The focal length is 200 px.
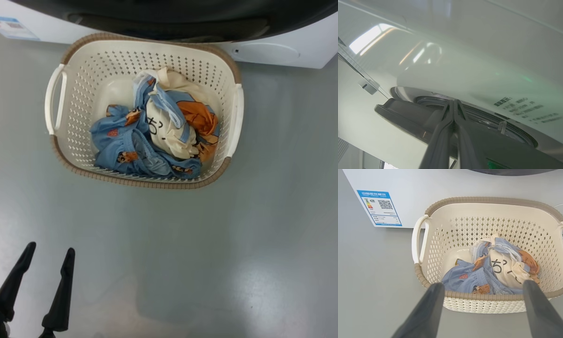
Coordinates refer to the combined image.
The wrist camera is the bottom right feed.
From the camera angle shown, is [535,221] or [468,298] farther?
[535,221]

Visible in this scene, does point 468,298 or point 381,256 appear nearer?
point 468,298

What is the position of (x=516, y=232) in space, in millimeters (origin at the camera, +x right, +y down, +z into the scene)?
(158, -50, 464)

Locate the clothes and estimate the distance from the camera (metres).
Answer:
[493,273], 0.411 metres

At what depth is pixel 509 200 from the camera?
40.7 centimetres

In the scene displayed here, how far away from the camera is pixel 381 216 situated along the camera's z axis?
1.631 feet

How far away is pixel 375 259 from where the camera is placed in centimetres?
51.3

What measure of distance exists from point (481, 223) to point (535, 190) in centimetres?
14.0

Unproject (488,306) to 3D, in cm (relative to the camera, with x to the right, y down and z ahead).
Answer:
(6.4, 9.0, 33.3)

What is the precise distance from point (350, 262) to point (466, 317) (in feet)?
0.992

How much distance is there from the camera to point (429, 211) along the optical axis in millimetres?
394

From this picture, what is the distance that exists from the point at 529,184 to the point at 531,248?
16.1 centimetres

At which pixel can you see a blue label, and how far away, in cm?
[379, 208], 47.6 cm

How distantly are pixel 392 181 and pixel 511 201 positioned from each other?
24.0 cm

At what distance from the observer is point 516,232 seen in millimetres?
462

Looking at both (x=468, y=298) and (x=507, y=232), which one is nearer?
(x=468, y=298)

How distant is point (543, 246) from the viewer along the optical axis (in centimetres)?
42.7

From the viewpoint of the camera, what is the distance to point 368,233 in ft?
1.833

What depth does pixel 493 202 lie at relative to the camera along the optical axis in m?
0.414
